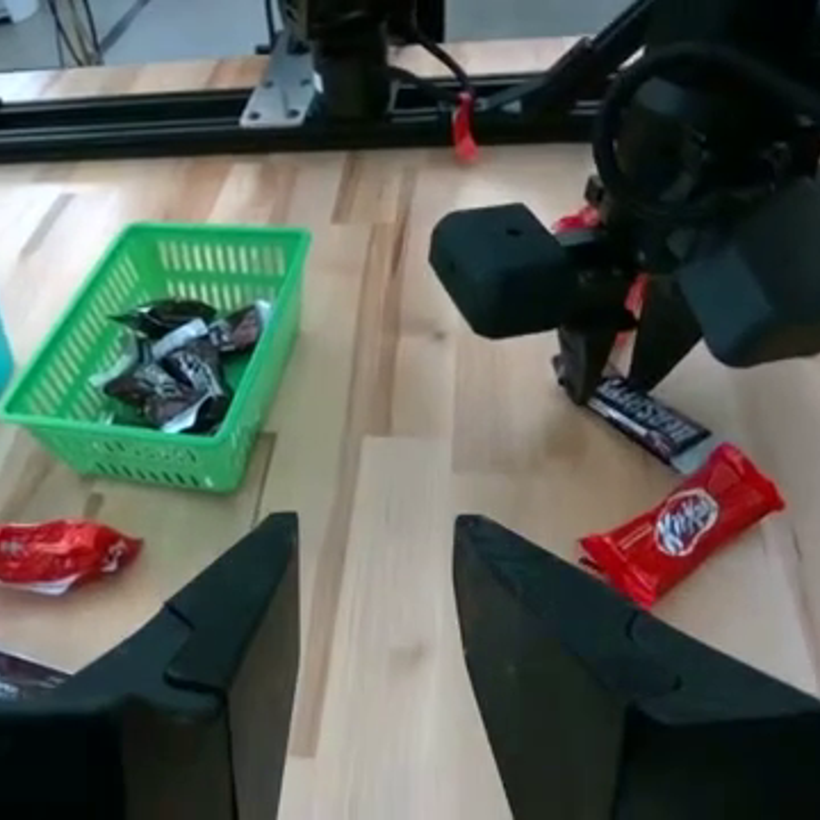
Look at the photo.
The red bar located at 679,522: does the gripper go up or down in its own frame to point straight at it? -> Down.
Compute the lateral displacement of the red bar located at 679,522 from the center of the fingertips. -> Right: 14cm.
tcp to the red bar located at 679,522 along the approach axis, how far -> 17cm.
